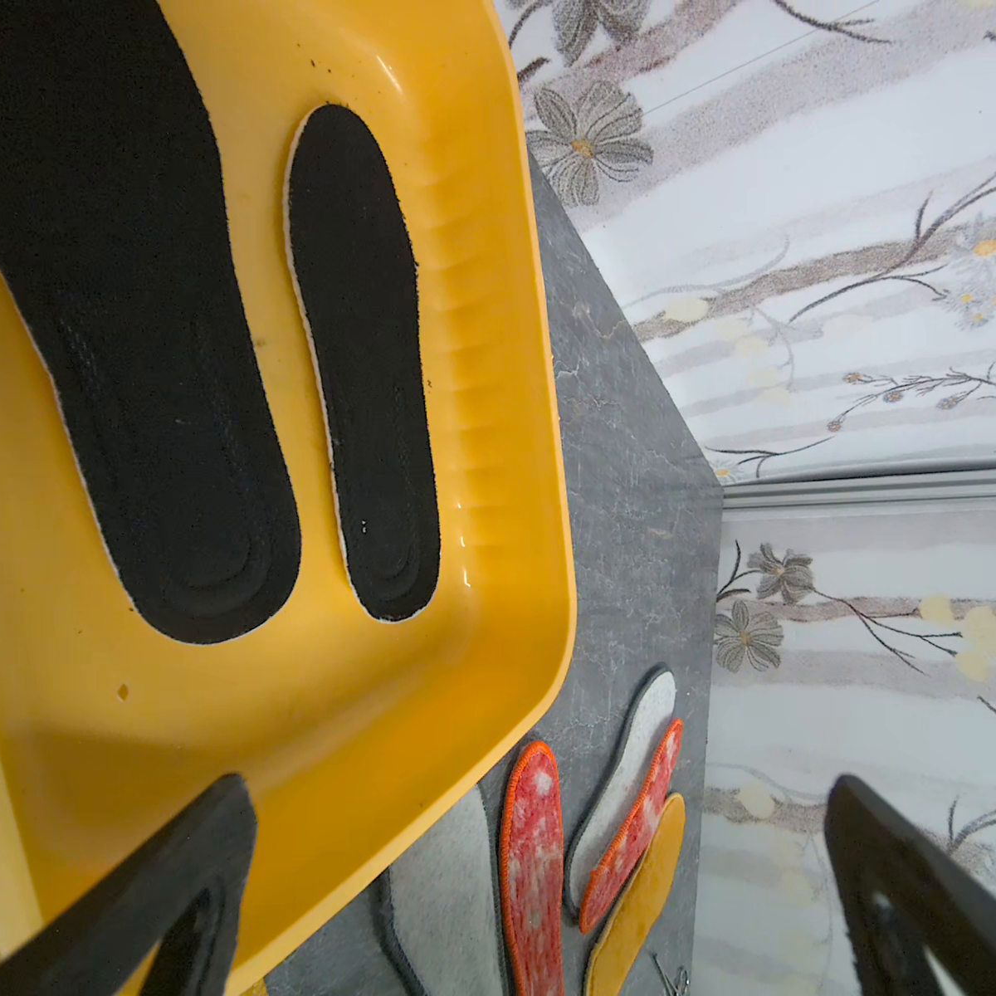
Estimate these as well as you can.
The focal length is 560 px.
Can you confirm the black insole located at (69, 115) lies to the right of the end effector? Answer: No.
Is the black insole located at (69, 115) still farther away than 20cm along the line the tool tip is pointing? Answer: No.
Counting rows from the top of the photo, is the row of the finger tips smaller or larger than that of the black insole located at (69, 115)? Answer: Larger.
